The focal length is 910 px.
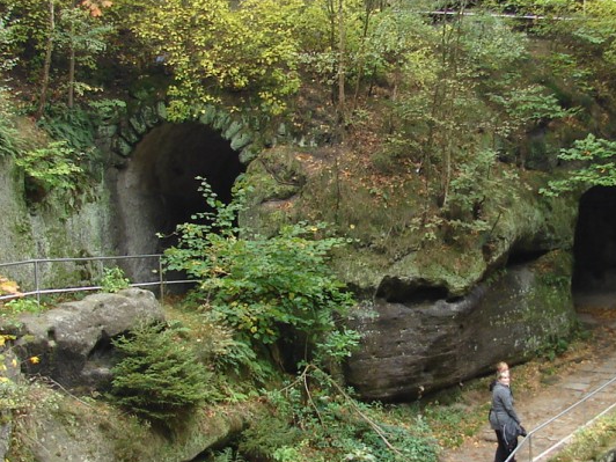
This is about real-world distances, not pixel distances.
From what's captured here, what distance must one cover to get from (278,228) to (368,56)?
353cm

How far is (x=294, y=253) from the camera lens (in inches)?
511

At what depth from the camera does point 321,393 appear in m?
12.9

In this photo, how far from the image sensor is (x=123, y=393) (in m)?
10.1

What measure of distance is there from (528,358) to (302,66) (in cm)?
665

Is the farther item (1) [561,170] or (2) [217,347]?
(1) [561,170]

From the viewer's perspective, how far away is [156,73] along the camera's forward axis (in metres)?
15.9

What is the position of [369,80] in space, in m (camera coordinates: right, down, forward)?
(1.15, -2.73, 16.61)

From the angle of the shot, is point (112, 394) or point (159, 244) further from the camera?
point (159, 244)

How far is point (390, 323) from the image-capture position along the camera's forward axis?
46.2ft

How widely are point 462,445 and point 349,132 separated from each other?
5.75 metres

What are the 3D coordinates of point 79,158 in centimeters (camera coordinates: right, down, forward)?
(-349, -112, 1489)

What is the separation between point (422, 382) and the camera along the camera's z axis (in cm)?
1430

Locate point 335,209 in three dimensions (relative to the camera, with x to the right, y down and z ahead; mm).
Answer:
(459, -347, 14707)

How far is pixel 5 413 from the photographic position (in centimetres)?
866

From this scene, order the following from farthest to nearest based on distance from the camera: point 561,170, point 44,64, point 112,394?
point 561,170 > point 44,64 > point 112,394

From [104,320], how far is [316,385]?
152 inches

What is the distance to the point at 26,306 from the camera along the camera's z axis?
10.2m

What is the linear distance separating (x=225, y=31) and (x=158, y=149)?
2.70 meters

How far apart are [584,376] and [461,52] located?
20.4 ft

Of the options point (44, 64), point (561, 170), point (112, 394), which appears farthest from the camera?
point (561, 170)

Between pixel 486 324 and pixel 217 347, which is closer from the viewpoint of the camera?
pixel 217 347

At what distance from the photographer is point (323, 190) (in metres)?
14.9
